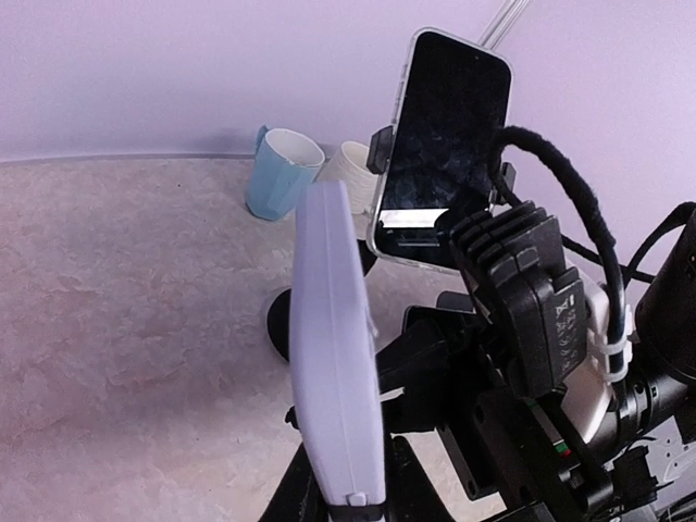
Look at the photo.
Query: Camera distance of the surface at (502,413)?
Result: approximately 12.5 centimeters
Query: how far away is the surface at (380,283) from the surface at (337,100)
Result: approximately 34.1 centimeters
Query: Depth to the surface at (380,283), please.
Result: approximately 55.7 centimeters
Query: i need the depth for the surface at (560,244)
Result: approximately 8.2 centimeters
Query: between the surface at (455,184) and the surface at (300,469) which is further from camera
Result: the surface at (455,184)
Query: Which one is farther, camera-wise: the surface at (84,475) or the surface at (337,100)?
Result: the surface at (337,100)
